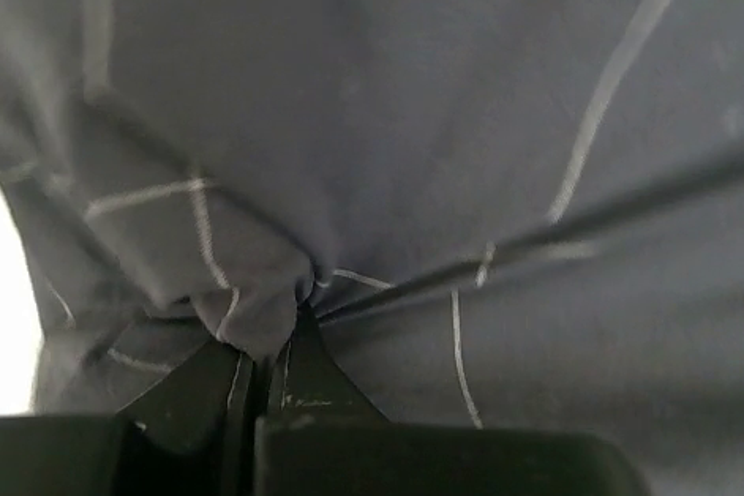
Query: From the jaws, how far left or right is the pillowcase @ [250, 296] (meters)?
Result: Probably 0.003 metres left.
